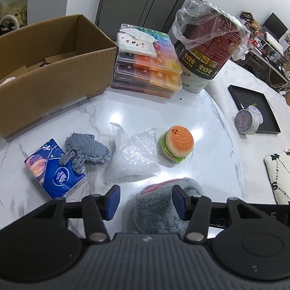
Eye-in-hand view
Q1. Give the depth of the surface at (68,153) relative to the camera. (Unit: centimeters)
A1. approx. 19.2 cm

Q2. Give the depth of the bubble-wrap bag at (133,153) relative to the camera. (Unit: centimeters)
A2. approx. 22.4 cm

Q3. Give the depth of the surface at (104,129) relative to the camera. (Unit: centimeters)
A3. approx. 25.6 cm

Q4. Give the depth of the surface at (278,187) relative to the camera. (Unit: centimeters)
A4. approx. 67.4 cm

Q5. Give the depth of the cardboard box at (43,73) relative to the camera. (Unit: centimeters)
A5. approx. 15.6 cm

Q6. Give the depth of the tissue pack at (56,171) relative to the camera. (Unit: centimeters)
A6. approx. 17.9 cm

